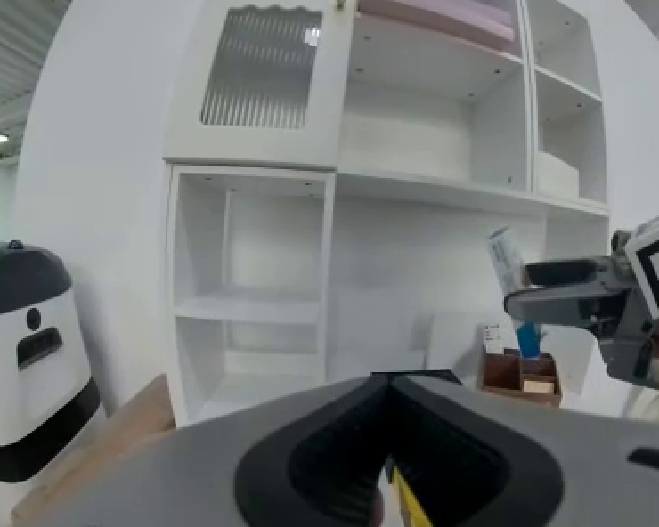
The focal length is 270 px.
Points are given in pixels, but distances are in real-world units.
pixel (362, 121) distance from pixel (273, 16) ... 0.351m
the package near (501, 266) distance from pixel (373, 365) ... 0.591m
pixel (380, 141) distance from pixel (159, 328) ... 0.864m
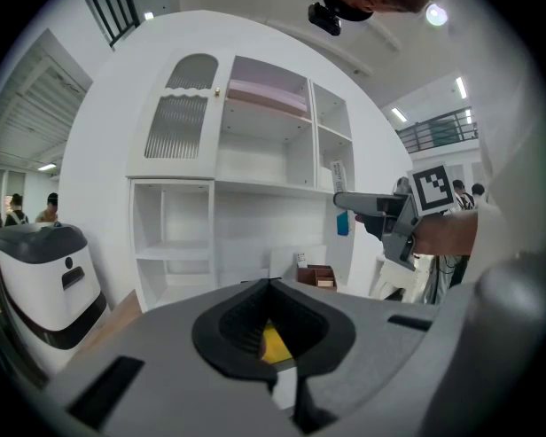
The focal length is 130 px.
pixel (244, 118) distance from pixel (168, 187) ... 0.435m
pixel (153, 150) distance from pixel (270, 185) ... 0.416m
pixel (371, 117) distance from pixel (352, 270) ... 1.622m
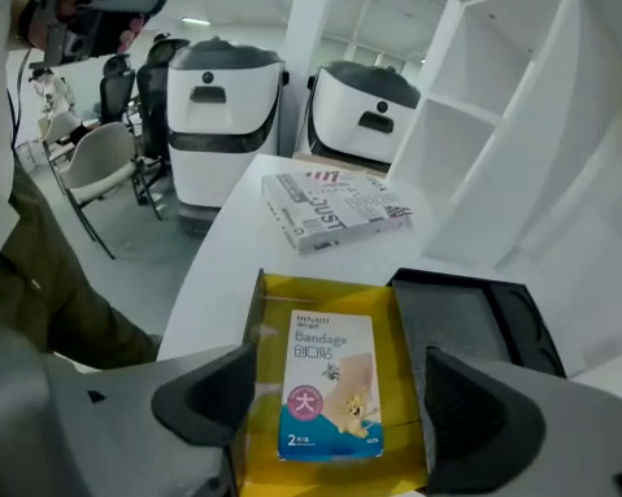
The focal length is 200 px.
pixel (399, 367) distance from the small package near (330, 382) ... 0.073m
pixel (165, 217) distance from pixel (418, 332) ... 1.556m
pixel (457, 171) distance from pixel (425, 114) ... 0.203m
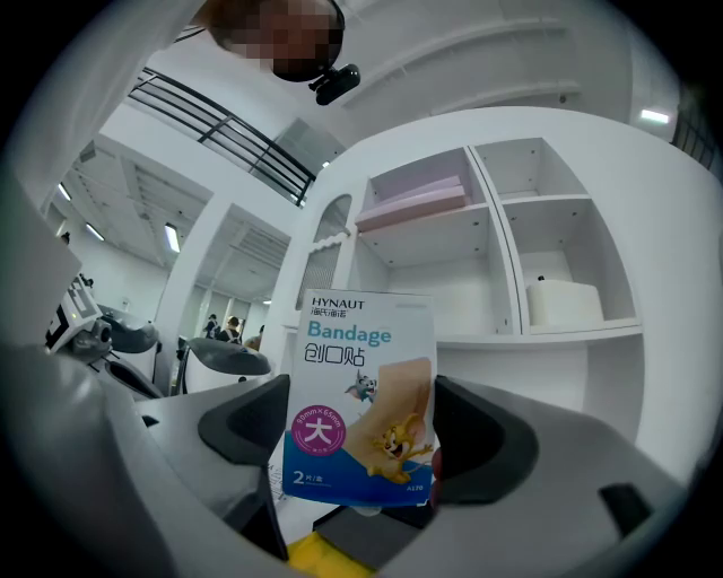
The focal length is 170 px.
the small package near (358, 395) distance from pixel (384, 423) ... 0.020m
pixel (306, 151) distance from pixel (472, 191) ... 4.099m
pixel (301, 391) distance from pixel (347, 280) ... 0.421m
